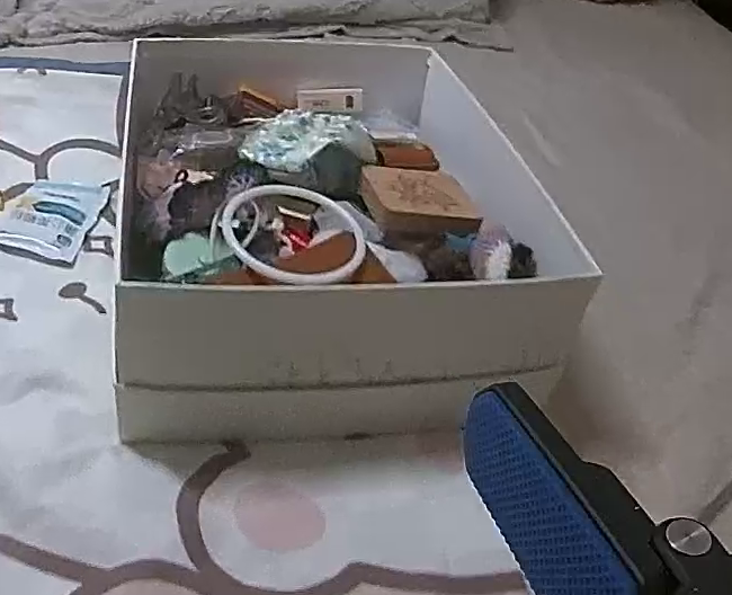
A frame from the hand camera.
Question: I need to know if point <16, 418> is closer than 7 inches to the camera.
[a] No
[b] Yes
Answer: [a] No

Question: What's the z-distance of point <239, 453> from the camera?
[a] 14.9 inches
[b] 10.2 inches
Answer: [a] 14.9 inches

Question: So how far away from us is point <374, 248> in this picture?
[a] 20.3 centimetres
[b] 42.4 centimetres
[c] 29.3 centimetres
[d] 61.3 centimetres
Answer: [b] 42.4 centimetres

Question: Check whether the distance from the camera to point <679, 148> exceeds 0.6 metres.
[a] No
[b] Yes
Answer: [b] Yes

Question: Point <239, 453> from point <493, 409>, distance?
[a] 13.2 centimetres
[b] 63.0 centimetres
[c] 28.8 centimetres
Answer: [c] 28.8 centimetres

